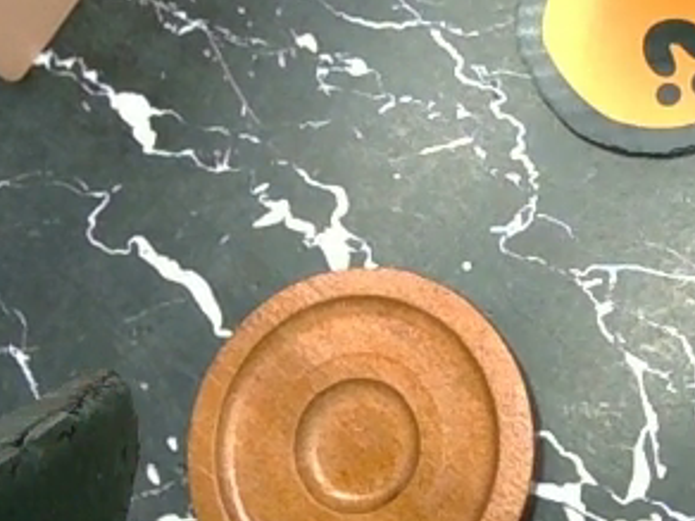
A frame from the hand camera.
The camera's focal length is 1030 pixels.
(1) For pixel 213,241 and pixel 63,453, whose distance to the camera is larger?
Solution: pixel 213,241
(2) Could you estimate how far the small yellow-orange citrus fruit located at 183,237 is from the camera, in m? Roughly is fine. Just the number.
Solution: Not in frame
